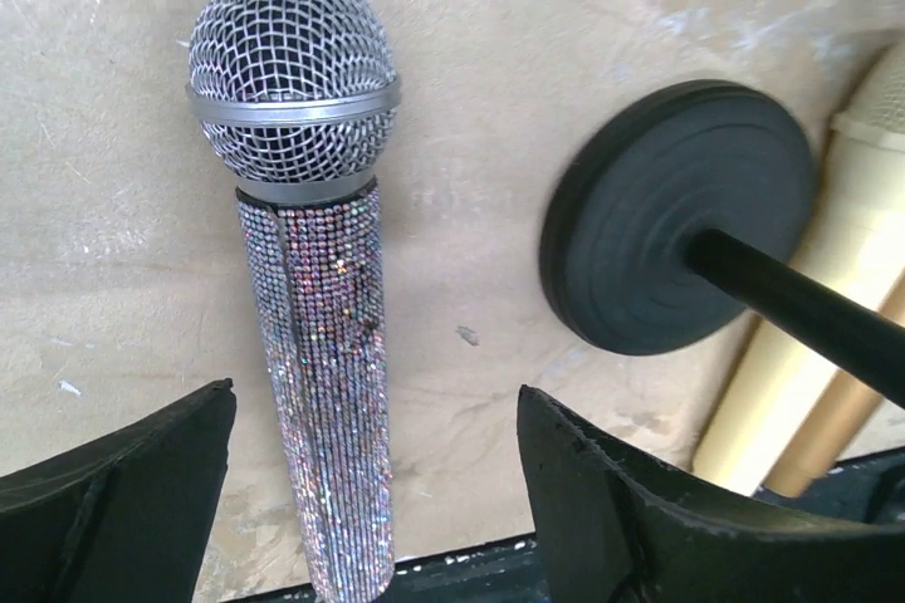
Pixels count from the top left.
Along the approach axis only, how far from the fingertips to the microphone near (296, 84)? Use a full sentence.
The forward offset of the microphone near (296, 84) from the gripper's fingertips along the approach axis is 1.1 in.

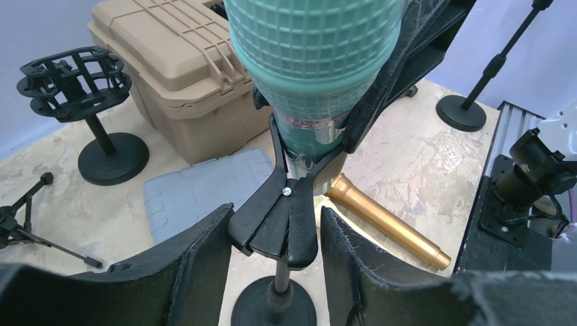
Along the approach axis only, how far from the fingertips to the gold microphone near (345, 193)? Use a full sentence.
The forward offset of the gold microphone near (345, 193) from the gripper's fingertips along the approach axis is 7.7 in.

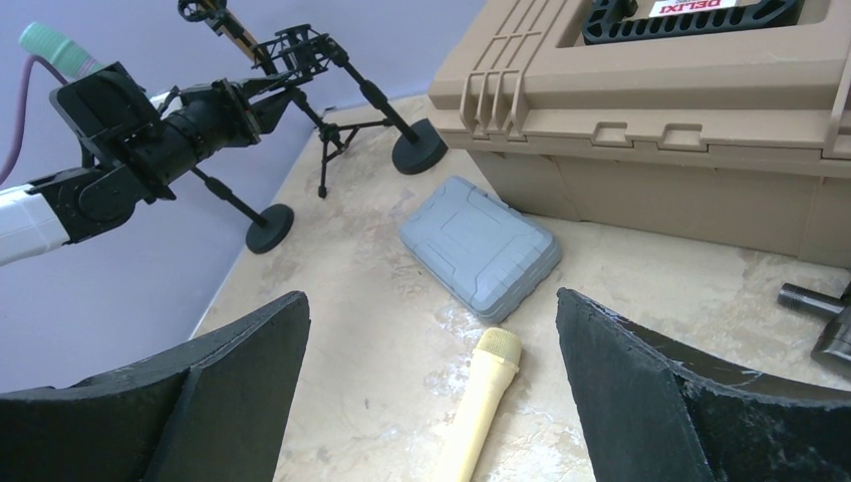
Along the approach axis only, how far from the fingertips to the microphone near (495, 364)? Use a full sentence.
The forward offset of the microphone near (495, 364) from the gripper's fingertips along the approach axis is 4.9 in.

